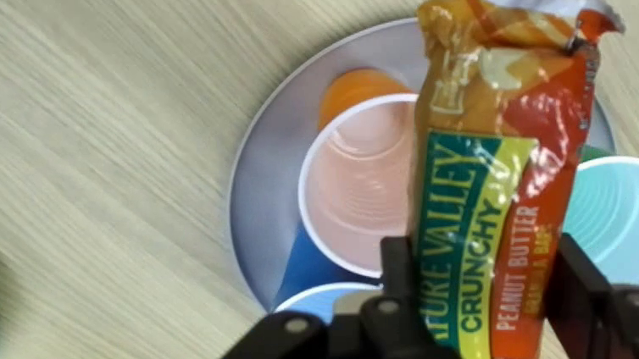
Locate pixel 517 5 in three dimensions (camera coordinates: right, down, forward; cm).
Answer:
(4.3, -3.8, 13.4)

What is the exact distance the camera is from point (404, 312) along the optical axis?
0.394 feet

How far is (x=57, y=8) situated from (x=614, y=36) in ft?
1.088

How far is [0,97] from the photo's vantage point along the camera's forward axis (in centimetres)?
37.8

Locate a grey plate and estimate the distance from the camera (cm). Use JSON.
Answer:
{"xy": [267, 165], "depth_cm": 39.9}

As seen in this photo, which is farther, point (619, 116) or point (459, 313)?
point (619, 116)

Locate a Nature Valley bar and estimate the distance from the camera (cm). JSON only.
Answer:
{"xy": [500, 190], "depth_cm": 13.8}

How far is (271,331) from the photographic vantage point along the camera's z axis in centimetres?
11.6

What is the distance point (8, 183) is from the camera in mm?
400

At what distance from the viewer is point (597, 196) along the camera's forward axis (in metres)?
0.350

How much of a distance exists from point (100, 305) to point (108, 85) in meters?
0.160

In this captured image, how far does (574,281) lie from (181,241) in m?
0.325

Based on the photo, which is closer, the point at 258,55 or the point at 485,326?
the point at 485,326

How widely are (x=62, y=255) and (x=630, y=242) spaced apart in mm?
357

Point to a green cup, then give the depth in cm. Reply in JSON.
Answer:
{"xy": [626, 216], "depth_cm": 33.7}

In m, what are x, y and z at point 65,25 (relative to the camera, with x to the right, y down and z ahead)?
(-0.141, -0.086, 0.363)

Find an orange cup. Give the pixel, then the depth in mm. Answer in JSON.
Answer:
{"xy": [360, 180], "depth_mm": 358}

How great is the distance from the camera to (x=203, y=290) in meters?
0.443

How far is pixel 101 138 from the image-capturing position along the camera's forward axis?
39.2 centimetres

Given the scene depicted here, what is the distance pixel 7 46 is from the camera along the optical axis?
0.366m

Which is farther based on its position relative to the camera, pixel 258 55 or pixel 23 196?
pixel 23 196
